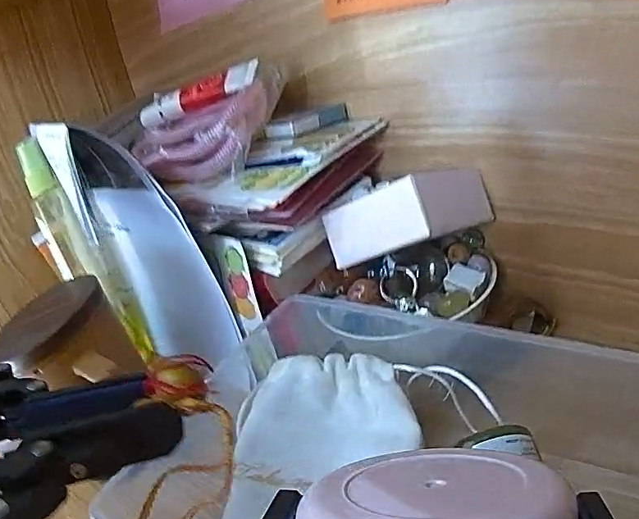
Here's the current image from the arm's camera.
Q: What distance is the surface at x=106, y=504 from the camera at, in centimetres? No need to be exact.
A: The camera is 19 centimetres from the surface at x=106, y=504.
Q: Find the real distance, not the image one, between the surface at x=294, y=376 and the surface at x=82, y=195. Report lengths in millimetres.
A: It comes to 147 millimetres.
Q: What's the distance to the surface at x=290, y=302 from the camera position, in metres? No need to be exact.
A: Estimated at 0.28 metres.
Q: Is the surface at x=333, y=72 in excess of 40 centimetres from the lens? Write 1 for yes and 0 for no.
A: 0
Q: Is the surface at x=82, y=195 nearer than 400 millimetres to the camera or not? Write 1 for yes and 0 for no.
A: 1
